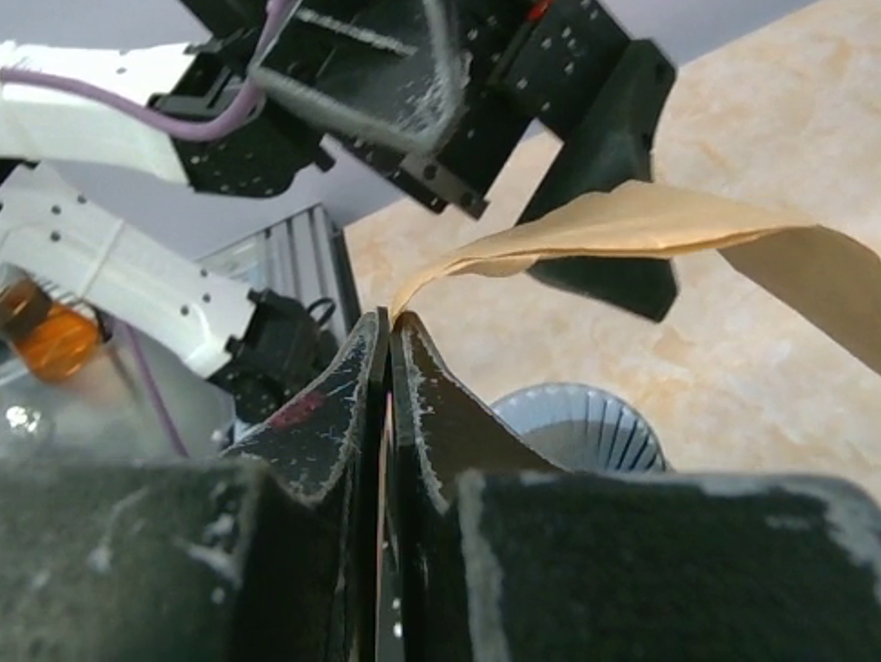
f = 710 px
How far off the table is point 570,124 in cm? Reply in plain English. Its height is 33.0 cm.
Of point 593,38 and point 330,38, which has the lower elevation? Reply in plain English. Point 593,38 is lower.
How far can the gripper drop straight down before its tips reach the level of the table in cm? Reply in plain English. I'd estimate 39.2 cm.
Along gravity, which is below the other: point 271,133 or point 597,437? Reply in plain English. Point 597,437 is lower.
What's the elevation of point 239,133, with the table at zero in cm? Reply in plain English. It's 34.7 cm up.
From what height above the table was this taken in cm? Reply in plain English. The camera is at 50.0 cm.
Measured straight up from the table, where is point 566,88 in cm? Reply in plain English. It's 34.2 cm up.
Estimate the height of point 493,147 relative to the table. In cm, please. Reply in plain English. Its height is 33.4 cm.
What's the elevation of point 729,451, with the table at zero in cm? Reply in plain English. It's 0.0 cm up.
